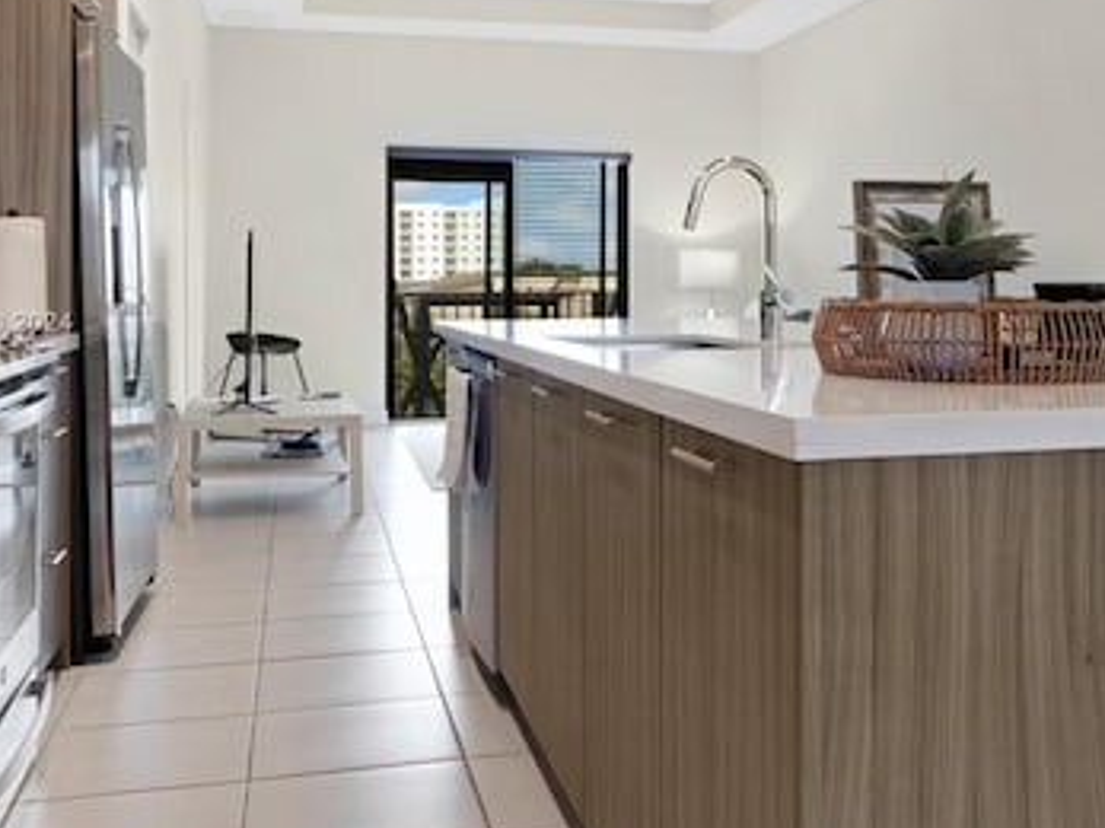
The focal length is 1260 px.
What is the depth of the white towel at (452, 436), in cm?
319.7
